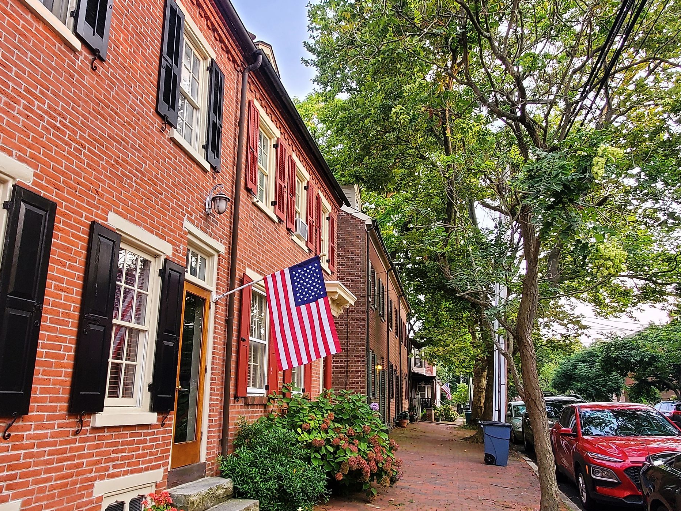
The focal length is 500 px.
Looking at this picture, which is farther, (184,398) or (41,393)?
(184,398)

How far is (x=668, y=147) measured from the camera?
11745mm

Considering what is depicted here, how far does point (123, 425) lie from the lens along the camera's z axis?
15.6ft

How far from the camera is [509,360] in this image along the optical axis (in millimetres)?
8661

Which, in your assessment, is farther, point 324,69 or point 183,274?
point 324,69

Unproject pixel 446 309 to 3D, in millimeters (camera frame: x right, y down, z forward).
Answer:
(4399, 2292, 21149)

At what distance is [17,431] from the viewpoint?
3498 millimetres

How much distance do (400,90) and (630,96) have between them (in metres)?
5.00

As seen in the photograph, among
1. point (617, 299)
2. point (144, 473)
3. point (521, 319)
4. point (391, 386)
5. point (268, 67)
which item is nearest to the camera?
point (144, 473)

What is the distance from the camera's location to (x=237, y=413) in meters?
7.31

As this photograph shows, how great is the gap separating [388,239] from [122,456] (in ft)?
61.6

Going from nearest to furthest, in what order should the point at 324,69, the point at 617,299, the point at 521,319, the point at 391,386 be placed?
the point at 521,319 → the point at 324,69 → the point at 617,299 → the point at 391,386

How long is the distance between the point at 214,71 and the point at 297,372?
6379 millimetres

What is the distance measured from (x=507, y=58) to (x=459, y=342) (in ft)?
86.9

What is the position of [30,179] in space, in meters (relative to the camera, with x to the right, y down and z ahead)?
(-2.46, -0.60, 3.79)

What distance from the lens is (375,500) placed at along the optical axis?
829cm

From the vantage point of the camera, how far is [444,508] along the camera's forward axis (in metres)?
8.01

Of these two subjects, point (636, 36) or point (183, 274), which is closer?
point (183, 274)

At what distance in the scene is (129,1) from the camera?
17.6ft

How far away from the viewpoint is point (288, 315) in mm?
6852

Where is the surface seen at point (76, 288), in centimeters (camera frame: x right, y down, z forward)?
(-234, 29, 420)

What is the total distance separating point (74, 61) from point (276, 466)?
17.8 feet

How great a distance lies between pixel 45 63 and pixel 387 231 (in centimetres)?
1764
